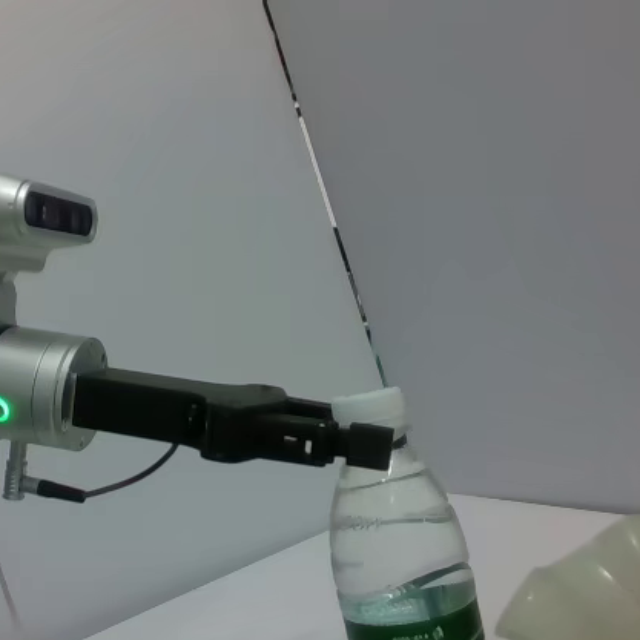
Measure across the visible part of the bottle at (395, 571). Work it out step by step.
Actual size ~ 5.5 cm
Endpoints: (337, 583), (466, 557)
Size in the image = sqrt((466 - 337)**2 + (583 - 557)**2) = 132 px
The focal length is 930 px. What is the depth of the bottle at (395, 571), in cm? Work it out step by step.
Distance = focal length * actual size / size in the image = 930 * 5.5 / 132 = 38.8 cm
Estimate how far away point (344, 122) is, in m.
0.842
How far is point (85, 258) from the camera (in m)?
0.838
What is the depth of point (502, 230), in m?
0.710
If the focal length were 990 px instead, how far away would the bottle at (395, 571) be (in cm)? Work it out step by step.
Distance = focal length * actual size / size in the image = 990 * 5.5 / 132 = 41.2 cm
